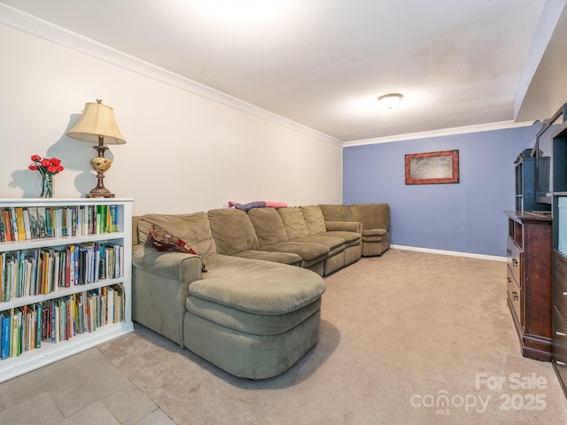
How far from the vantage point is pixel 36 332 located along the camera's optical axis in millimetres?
1769

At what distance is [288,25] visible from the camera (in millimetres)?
1982

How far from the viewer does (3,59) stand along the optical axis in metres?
1.86

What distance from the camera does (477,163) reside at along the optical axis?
4672mm

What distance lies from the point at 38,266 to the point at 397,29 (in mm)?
2970

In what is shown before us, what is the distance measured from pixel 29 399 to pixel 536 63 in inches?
155

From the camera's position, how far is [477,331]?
216 centimetres

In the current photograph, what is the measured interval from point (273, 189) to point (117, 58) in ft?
8.07

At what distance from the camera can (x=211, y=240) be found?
9.29 feet

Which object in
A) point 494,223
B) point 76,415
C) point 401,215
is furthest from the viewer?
point 401,215

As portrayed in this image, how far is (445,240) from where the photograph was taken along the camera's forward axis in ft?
16.4

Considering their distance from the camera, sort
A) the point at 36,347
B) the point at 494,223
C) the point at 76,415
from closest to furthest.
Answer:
1. the point at 76,415
2. the point at 36,347
3. the point at 494,223

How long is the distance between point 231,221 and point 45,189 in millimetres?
1618

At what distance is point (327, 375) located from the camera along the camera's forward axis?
1.63 m

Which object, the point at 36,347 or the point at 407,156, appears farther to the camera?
the point at 407,156

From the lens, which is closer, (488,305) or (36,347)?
(36,347)

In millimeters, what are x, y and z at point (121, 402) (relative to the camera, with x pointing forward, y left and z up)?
(1423, 832, -978)

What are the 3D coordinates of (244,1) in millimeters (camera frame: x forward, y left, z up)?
(1742, 243, 1331)

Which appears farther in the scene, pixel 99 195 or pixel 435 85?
pixel 435 85

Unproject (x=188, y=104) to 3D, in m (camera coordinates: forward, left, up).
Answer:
(3.01, 1.04, 1.17)

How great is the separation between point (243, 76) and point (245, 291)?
2230 mm

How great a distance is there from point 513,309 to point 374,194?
3.65 metres

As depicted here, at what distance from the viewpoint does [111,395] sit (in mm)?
1471
